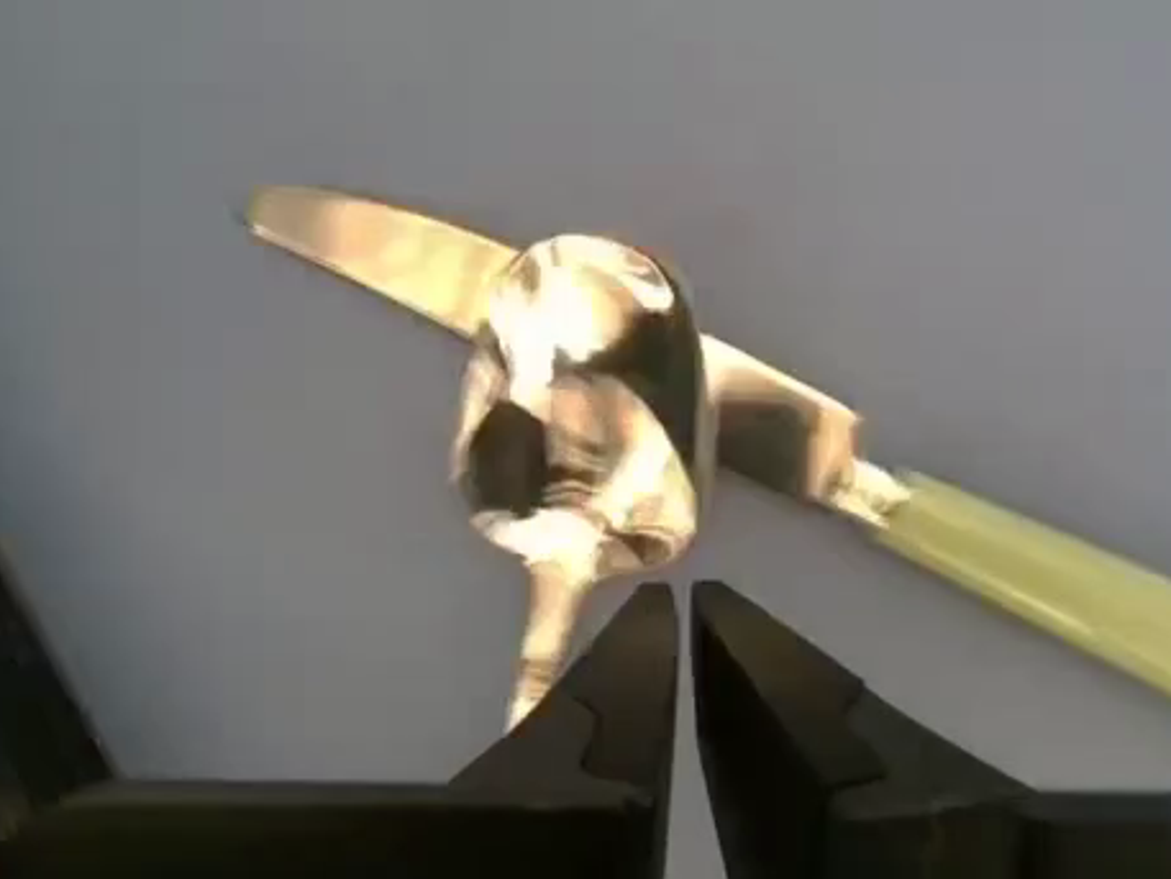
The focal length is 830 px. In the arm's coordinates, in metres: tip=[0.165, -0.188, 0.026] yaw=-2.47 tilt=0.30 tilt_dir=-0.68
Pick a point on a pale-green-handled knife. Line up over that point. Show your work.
Pale-green-handled knife: pixel (1003, 577)
Spot straight below the gripper: (670, 558)
Error right in the image ≈ 0.057 m
Error up in the image ≈ -0.002 m
Image right, in the arm's axes = (cos(yaw), sin(yaw)) = (cos(-2.47), sin(-2.47)) = (-0.783, -0.622)
Image up, in the arm's axes = (-sin(yaw), cos(yaw)) = (0.622, -0.783)
Move = error right × image right + error up × image up = 0.057 × (-0.783, -0.622) + (-0.002) × (0.622, -0.783) = (-0.046, -0.034) m
New position = tip + move = (0.165, -0.188) + (-0.046, -0.034) = (0.119, -0.222) m
Length of the move = √((-0.046)² + (-0.034)²) = 0.057 m
Already lined up (within 0.02 m)? 0.057 ≥ 0.02, so no
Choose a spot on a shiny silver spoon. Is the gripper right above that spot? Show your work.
Shiny silver spoon: pixel (580, 439)
Spot straight below the gripper: (670, 558)
Error right in the image ≈ -0.013 m
Error up in the image ≈ 0.022 m
Image right, in the arm's axes = (cos(yaw), sin(yaw)) = (cos(-2.47), sin(-2.47)) = (-0.783, -0.622)
Image up, in the arm's axes = (-sin(yaw), cos(yaw)) = (0.622, -0.783)
Move = error right × image right + error up × image up = -0.013 × (-0.783, -0.622) + 0.022 × (0.622, -0.783) = (0.024, -0.009) m
New position = tip + move = (0.165, -0.188) + (0.024, -0.009) = (0.189, -0.197) m
Length of the move = √(0.024² + (-0.009)²) = 0.026 m
Lined up (within 0.02 m)? 0.026 ≥ 0.02, so no
